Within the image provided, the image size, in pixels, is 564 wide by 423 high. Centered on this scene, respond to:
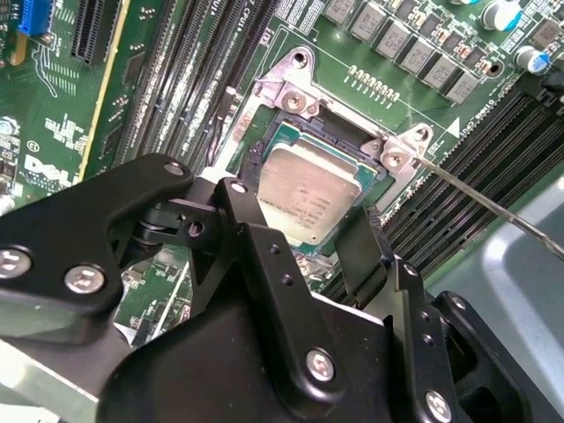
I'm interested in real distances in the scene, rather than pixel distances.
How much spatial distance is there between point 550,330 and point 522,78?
93 millimetres

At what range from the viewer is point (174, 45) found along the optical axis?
4.82 inches

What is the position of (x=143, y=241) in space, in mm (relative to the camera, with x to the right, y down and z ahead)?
(-41, 10, 103)

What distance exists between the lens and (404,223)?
0.161 metres

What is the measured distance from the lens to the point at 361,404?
6.9cm

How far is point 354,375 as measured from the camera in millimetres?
74

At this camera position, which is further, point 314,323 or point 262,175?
point 262,175

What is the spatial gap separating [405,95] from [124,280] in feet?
0.556

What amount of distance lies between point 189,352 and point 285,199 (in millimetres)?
93

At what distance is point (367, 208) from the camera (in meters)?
0.153

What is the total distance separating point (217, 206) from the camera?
0.112m

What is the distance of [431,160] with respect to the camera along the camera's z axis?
144 millimetres

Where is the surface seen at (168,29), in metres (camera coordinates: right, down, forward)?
(-0.039, -0.062, 0.120)

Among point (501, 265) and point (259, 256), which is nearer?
point (259, 256)

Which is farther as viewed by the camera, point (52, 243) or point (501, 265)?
point (501, 265)

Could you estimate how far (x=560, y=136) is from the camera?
0.133 meters

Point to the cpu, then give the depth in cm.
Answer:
(308, 198), 14.8 cm

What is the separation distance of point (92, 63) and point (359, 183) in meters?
0.109

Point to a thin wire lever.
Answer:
[495,207]
